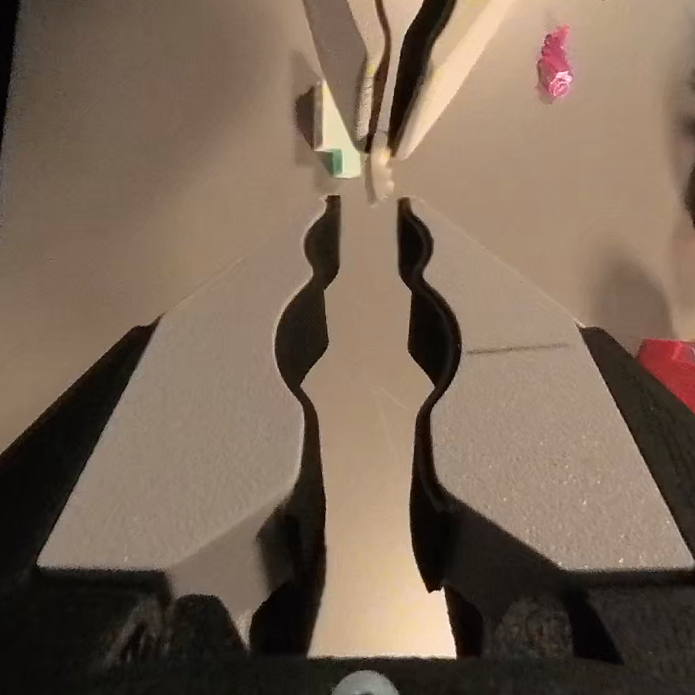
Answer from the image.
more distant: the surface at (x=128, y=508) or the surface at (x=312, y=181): the surface at (x=312, y=181)
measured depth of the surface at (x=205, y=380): 89 mm
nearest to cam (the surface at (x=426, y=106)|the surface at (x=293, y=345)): the surface at (x=293, y=345)
